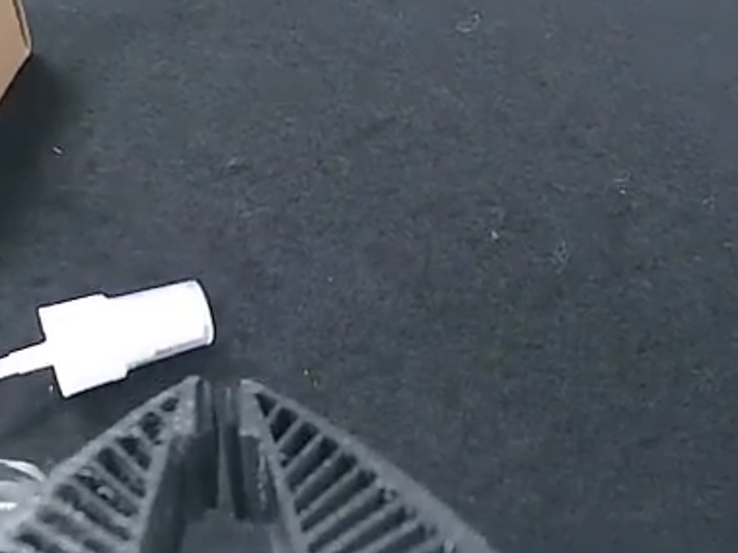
- distance camera the point at (252,0)
(in inches) Format: JSON
- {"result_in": 13.1}
- quick check: the point at (631,308) or the point at (176,133) closer to cam? Format: JSON
- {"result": "point at (631,308)"}
- Please determine whether the point at (518,162) is closer to the camera than the point at (565,478). Format: JSON
- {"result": false}
